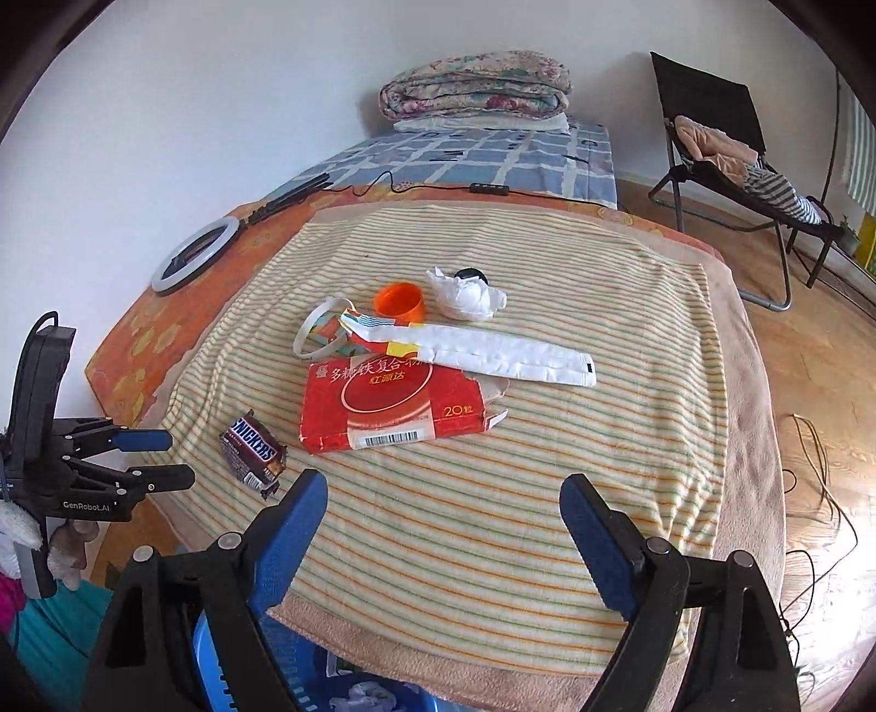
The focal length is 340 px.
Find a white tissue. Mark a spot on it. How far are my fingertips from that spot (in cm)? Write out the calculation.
Where the fingertips would meet: pixel (443, 473), depth ≈ 12.9 cm
White tissue: pixel (466, 300), depth ≈ 26.9 cm
Ahead = object depth - fingertip depth = 26.9 - 12.9 = 14.0 cm
Right of the fingertips ≈ 2.0 cm
Down from the fingertips ≈ -10.2 cm
Total distance = √(ahead² + right² + down²) = √(14.0² + 2.0² + (-10.2)²) = 17.4 cm
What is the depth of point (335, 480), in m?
0.229
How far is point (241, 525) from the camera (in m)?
0.213
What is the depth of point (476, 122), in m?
0.987
